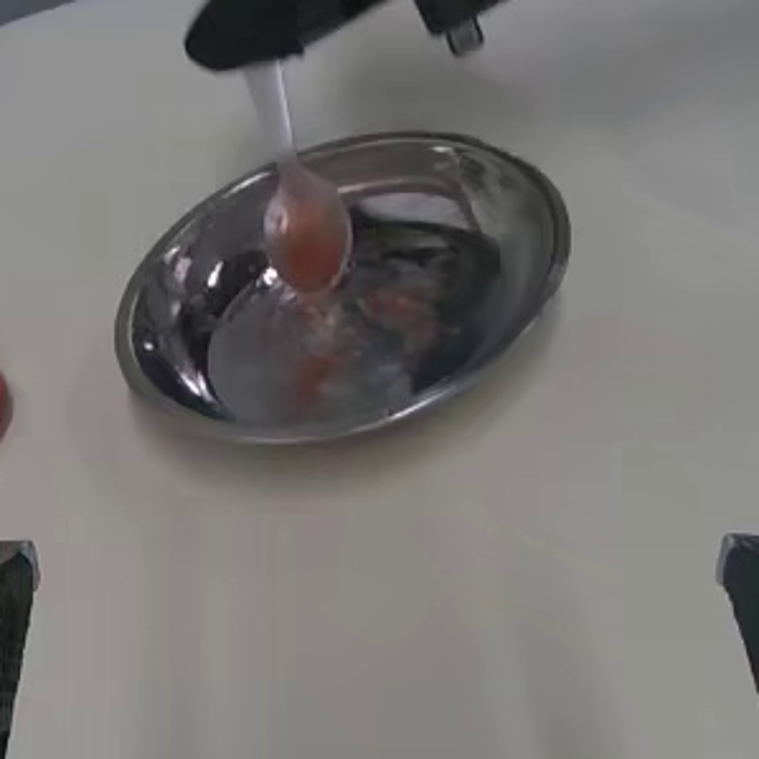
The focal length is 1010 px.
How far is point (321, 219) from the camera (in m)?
0.317
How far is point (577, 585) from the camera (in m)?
0.244
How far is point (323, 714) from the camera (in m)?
0.241
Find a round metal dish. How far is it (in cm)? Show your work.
Position in the image: (250, 361)
Edge pixels: (120, 363), (565, 215)
Size in the image = sqrt((565 - 120)^2 + (363 - 215)^2) = 469 px
Physical size ≈ 14.2 cm
Distance from the camera = focal length * physical size / size in the image = 1010 * 14.2 / 469 = 30.6 cm
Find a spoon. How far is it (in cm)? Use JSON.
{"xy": [305, 222], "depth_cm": 31.7}
